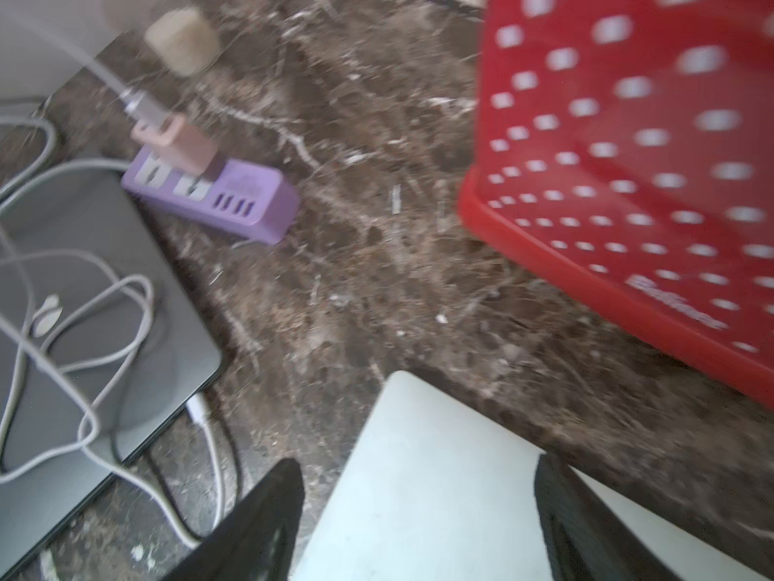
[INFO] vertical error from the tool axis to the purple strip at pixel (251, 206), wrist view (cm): 2.7 up
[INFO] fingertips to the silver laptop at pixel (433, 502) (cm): 0.8 right, 9.7 down, 5.3 forward
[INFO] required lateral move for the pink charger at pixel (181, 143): left
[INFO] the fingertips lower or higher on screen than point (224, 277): lower
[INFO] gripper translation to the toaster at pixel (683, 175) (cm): 8.9 right, 7.0 up, 5.2 forward
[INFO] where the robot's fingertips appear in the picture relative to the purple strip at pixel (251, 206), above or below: below
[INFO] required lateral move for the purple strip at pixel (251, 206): left
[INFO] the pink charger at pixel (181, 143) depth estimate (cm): 23.6
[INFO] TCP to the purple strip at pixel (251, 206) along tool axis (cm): 19.3
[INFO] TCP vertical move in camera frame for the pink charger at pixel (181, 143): up
